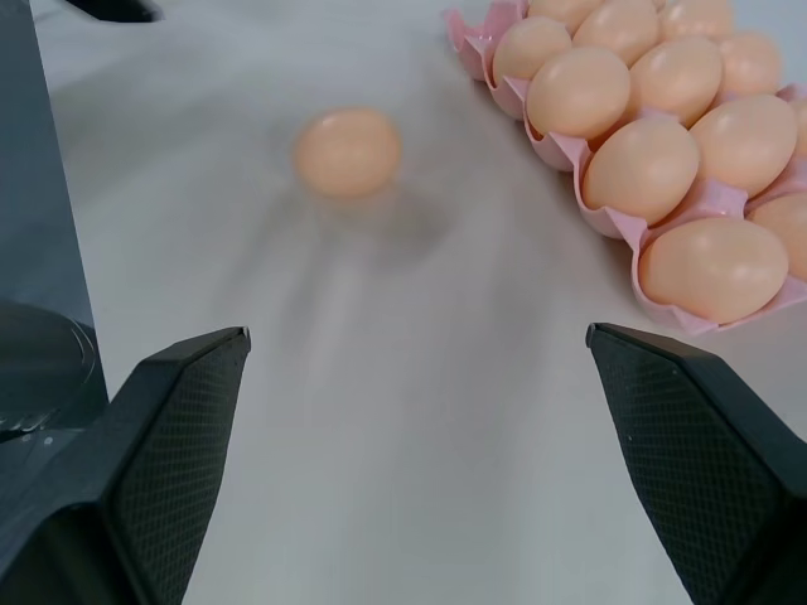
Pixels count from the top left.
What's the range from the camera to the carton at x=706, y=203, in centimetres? Depth: 20.1 cm.
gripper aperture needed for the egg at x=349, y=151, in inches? Roughly 1.9 in.
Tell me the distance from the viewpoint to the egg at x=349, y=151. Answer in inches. Estimated at 8.7 in.
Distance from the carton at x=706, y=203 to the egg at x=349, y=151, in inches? About 5.9 in apart.
